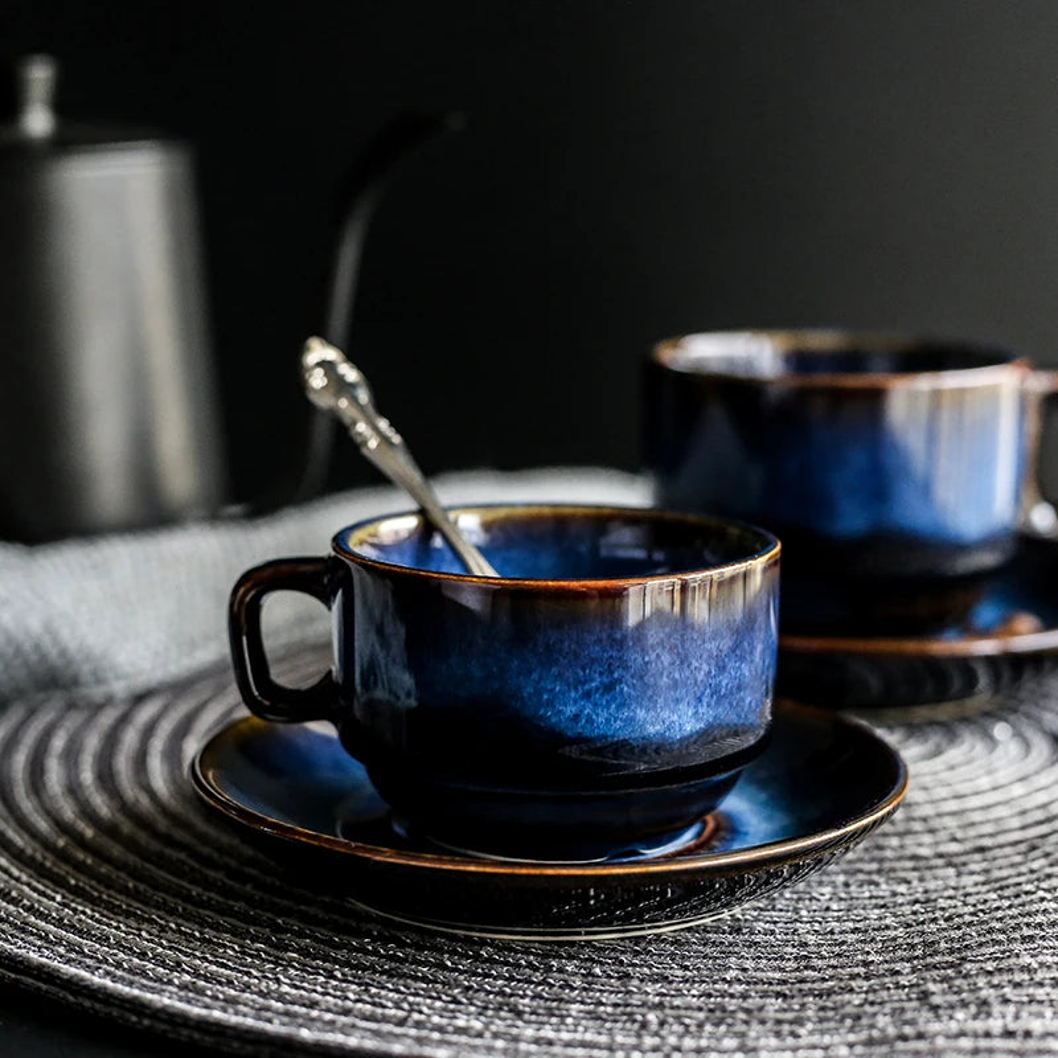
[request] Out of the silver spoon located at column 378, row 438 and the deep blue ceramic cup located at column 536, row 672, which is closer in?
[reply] The deep blue ceramic cup
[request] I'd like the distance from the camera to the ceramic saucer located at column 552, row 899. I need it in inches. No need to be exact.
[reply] 20 inches
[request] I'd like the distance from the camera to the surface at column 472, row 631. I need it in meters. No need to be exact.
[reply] 0.51 meters
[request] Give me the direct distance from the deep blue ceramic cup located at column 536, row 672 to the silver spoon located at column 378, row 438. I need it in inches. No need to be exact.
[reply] 4 inches
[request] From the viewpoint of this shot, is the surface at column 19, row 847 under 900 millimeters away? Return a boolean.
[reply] True
